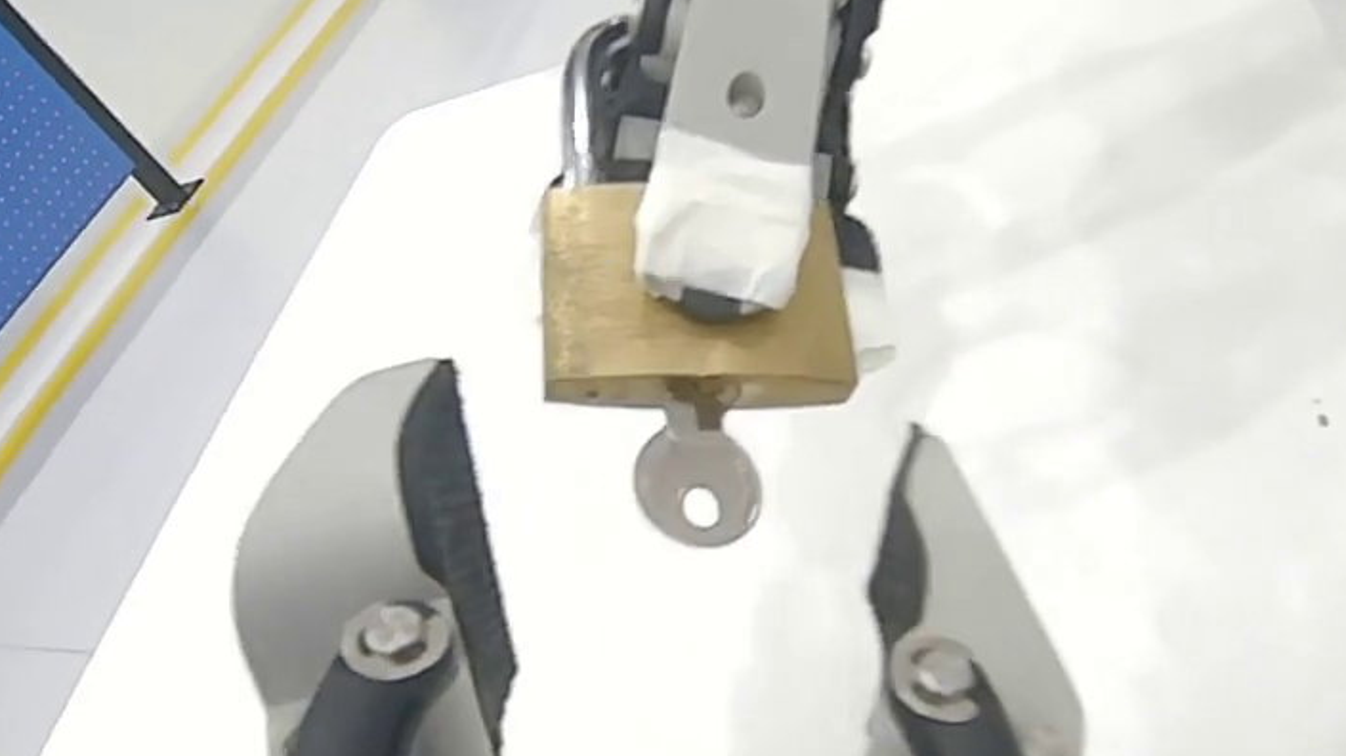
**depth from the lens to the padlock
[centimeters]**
12.8 cm

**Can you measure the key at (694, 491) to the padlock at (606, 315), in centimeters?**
3.1 cm

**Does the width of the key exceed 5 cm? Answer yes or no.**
no

